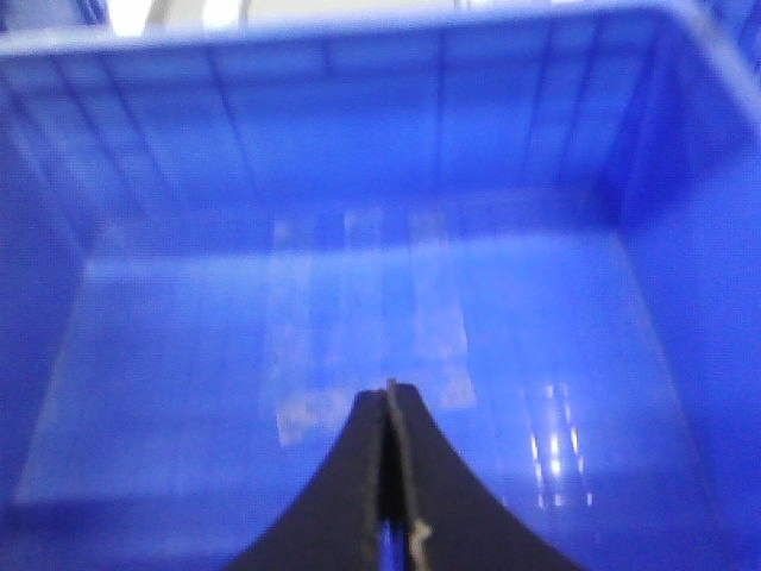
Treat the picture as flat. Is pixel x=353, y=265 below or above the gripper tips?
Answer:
above
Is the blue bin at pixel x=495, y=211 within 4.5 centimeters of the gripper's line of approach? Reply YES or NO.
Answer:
NO
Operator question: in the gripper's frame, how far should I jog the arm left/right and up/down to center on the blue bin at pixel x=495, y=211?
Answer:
right by 8.4 centimeters / down by 3.6 centimeters
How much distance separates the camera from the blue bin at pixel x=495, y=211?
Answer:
42.6 centimeters
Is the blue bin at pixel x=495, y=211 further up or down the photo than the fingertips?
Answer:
up
